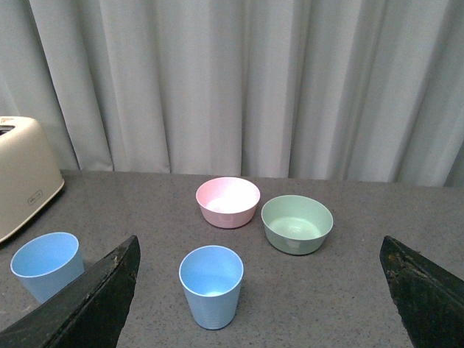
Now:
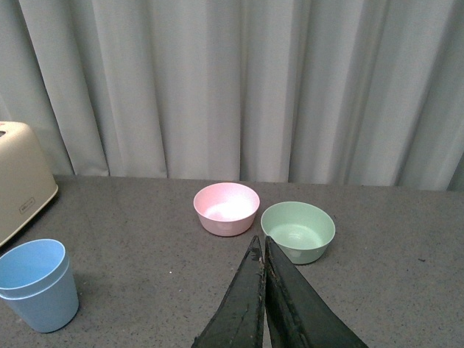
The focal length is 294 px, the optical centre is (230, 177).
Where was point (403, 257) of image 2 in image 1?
hidden
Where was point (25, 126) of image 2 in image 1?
[33, 121]
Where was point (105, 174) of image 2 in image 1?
[110, 168]
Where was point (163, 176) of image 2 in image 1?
[166, 171]
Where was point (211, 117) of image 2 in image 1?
[213, 113]
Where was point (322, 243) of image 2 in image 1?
[321, 234]
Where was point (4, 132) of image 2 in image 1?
[14, 127]
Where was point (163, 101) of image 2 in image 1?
[167, 98]
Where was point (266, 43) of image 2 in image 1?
[267, 42]
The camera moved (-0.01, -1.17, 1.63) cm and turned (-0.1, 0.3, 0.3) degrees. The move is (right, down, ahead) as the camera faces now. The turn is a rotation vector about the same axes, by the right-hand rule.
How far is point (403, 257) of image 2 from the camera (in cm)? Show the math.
In image 1: hidden, so can't triangulate
Estimated depth ~ 47.2 cm
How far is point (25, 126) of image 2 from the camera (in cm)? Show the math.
In image 1: (33, 121)
Lens distortion: small
With the camera's turn undone = (33, 121) rotated by (0.1, -0.3, -0.3) degrees = (30, 121)
Disparity in x = 30 - 25 = 5 px, too small to triangulate
Estimated depth ~ 54.0 cm
